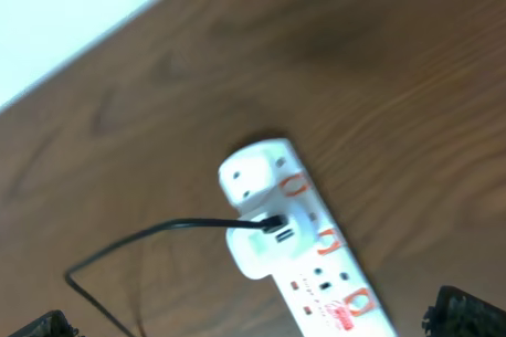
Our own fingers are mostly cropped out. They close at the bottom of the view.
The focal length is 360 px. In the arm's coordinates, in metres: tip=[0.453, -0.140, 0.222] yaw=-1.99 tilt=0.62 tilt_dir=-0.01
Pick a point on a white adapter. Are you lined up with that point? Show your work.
White adapter: at (299, 253)
Going straight down, the gripper lands at: (310, 271)
Gap right in the image ≈ -0.006 m
Gap up in the image ≈ 0.015 m
Image right, in the arm's axes = (cos(yaw), sin(yaw)) = (cos(-1.99), sin(-1.99)) = (-0.407, -0.913)
Image up, in the arm's axes = (-sin(yaw), cos(yaw)) = (0.913, -0.407)
Move = gap right × image right + gap up × image up = -0.006 × (-0.407, -0.913) + 0.015 × (0.913, -0.407) = (0.016, -0.001) m
Goal = tip + move = (0.453, -0.140) + (0.016, -0.001) = (0.469, -0.141) m
Distance to move = √(0.016² + (-0.001)²) = 0.016 m
Lined up (within 0.02 m)? 0.016 < 0.02, so yes
